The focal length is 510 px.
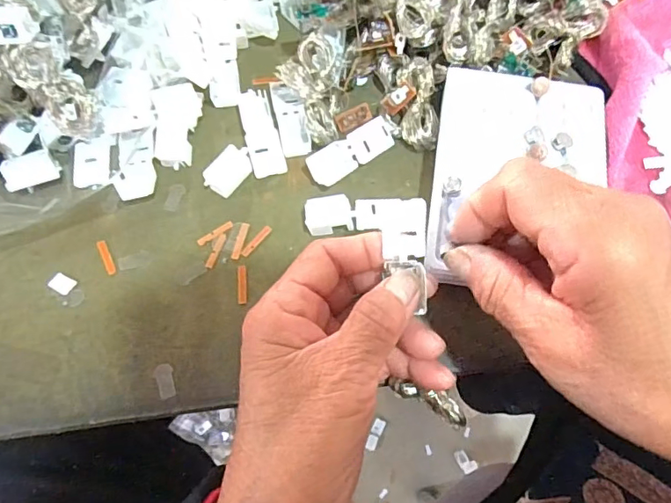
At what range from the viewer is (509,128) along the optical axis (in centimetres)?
29.2

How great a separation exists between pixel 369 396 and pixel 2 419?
19.0 cm

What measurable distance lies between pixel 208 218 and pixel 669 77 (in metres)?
0.301

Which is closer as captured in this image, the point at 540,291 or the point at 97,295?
the point at 540,291

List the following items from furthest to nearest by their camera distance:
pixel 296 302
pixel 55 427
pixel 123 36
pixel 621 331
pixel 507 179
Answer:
pixel 123 36 → pixel 55 427 → pixel 296 302 → pixel 507 179 → pixel 621 331

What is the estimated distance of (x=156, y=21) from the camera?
1.102 feet

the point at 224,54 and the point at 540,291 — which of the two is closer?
the point at 540,291

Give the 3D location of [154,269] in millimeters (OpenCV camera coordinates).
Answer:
(-100, 10, 289)

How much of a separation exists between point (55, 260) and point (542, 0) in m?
0.333

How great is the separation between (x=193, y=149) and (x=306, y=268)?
134mm

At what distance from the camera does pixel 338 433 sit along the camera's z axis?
0.189 metres

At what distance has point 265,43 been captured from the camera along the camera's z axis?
350mm

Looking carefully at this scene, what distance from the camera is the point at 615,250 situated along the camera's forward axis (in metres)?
0.161

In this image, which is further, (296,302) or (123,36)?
(123,36)

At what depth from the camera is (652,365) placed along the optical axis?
0.533 ft

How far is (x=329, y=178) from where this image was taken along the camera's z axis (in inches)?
11.69

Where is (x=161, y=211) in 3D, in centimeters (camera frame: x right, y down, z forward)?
(-10.1, -2.3, 30.3)

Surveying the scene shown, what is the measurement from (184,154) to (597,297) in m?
0.244

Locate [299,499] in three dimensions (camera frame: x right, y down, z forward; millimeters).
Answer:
(-13, 90, 185)

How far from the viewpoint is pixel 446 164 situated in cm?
28.6

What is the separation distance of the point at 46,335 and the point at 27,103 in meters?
0.135

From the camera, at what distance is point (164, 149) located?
0.312 meters

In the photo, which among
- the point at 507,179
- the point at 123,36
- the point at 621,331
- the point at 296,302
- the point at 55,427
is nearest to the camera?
the point at 621,331
